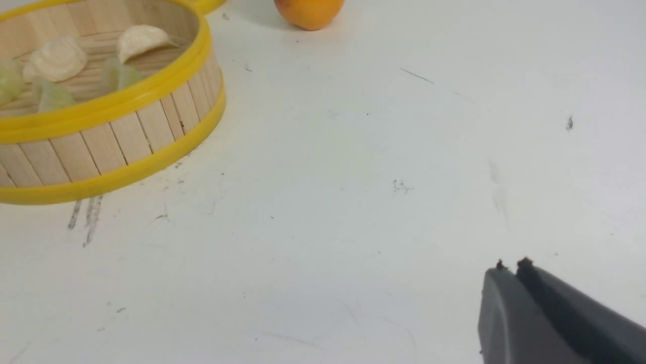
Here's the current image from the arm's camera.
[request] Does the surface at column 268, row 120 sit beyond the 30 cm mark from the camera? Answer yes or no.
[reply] yes
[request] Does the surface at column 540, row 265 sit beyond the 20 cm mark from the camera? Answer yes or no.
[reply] yes
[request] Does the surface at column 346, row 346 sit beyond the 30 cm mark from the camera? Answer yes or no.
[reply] no
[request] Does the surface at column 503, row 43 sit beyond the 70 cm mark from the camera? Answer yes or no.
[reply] no
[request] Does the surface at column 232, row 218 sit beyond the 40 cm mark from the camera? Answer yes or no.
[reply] no
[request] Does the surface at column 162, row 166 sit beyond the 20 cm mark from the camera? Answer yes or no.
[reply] yes
